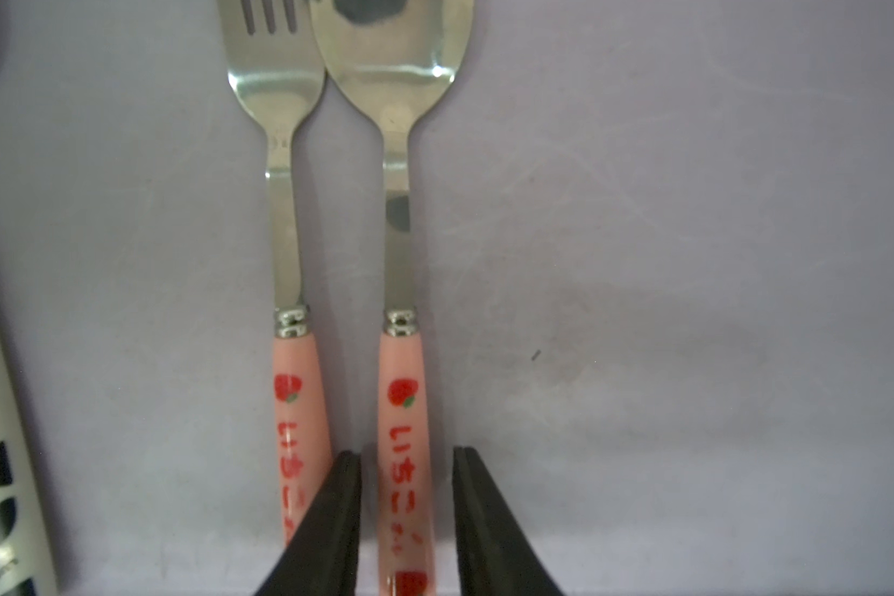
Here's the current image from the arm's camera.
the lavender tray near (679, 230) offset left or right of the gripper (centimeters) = right 6.8
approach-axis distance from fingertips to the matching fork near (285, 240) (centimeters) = 2.1
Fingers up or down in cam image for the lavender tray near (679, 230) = up
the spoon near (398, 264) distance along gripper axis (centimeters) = 1.8
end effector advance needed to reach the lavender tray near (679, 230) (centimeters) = 2.2
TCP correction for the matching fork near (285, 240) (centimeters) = left 3.1, up 5.2
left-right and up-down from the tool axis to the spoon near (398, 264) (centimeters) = left 0.3, up 4.8
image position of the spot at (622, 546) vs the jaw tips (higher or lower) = lower
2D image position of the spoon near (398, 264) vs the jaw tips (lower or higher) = higher
